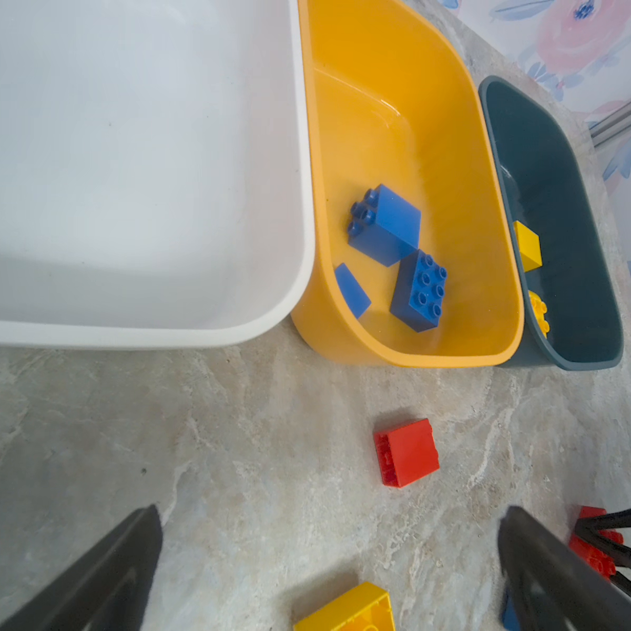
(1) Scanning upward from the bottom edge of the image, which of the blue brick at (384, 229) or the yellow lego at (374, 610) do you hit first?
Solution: The yellow lego.
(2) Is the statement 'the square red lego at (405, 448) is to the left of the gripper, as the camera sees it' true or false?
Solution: False.
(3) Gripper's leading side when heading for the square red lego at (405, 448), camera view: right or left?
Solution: Right.
